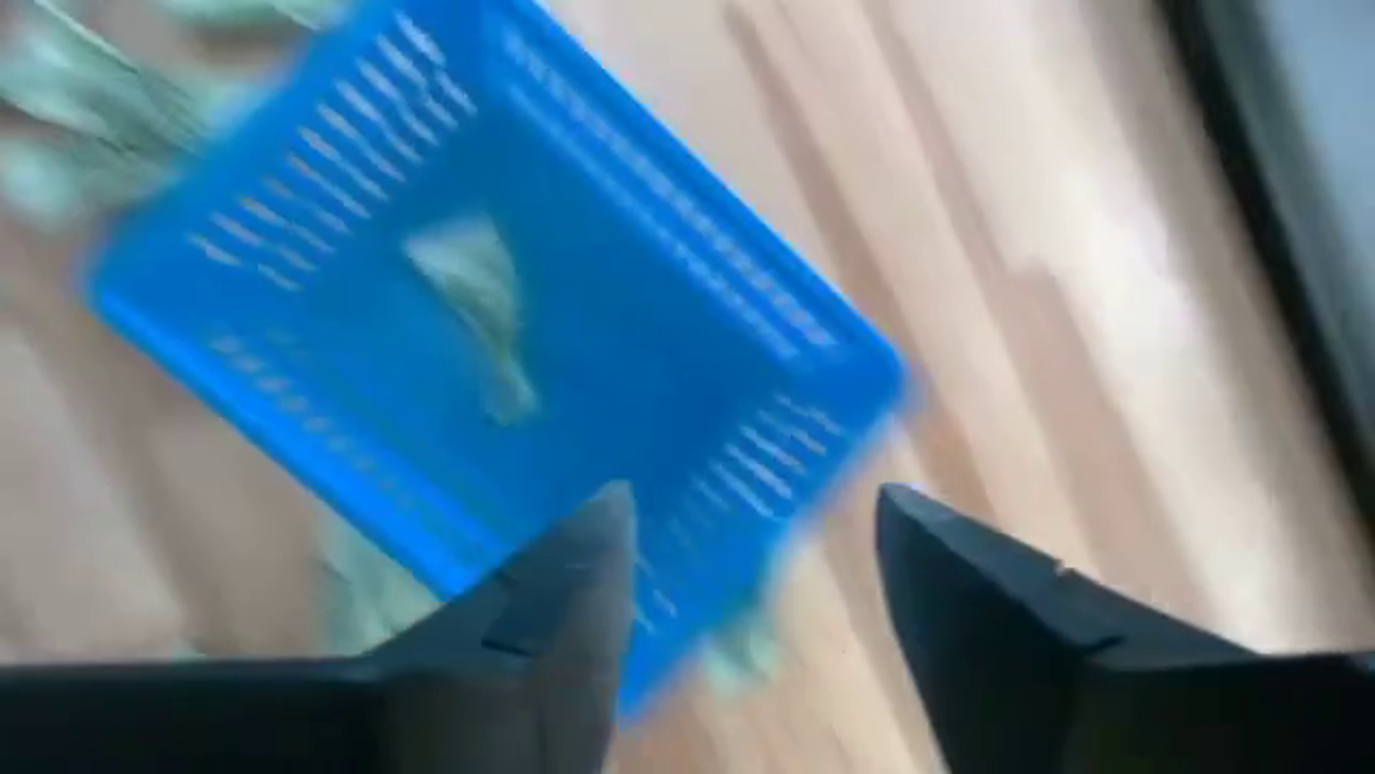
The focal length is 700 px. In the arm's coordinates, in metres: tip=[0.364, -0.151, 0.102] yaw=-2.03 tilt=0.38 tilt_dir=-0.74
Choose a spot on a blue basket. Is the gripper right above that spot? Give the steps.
Blue basket: at (718, 379)
Spot straight below the gripper: (695, 452)
Error right in the image: about 0.007 m
Error up in the image: about 0.021 m
Image right, in the arm's axes = (cos(yaw), sin(yaw)) = (cos(-2.03), sin(-2.03)) = (-0.443, -0.896)
Image up, in the arm's axes = (-sin(yaw), cos(yaw)) = (0.896, -0.443)
Move = error right * image right + error up * image up = 0.007 * (-0.443, -0.896) + 0.021 * (0.896, -0.443) = (0.016, -0.016) m
New position = tip + move = (0.364, -0.151) + (0.016, -0.016) = (0.380, -0.167) m
Length of the move = sqrt(0.016^2 + (-0.016)^2) = 0.023 m
Lined up (within 0.02 m)? 0.023 >= 0.02, so no
